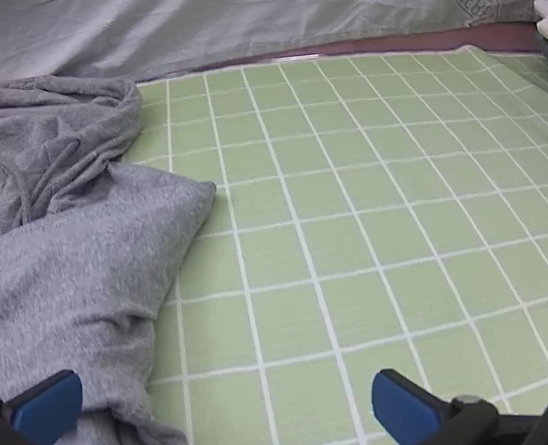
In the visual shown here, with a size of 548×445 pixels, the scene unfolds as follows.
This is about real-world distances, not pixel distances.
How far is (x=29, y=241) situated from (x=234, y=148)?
0.172 meters

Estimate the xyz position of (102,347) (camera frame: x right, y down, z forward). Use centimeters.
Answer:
(-7.1, 5.1, 17.2)

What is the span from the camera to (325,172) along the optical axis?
12.46 inches

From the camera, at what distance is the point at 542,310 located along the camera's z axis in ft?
0.738

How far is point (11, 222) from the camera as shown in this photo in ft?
0.869

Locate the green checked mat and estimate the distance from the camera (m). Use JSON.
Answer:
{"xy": [402, 205], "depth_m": 0.290}

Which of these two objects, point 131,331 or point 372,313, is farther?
point 372,313

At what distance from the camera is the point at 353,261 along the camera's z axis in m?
0.257

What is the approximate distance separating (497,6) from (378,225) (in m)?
0.391

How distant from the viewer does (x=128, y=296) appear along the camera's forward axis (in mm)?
196

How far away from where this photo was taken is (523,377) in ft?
0.646

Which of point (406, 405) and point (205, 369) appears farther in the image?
point (205, 369)

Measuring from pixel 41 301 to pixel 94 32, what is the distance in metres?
0.323

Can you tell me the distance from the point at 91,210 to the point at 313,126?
19.1 cm

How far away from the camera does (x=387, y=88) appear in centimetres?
40.7

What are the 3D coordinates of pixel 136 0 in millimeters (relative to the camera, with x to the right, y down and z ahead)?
(-132, -227, 400)

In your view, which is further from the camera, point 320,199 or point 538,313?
point 320,199

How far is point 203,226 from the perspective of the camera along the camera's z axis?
28.3cm
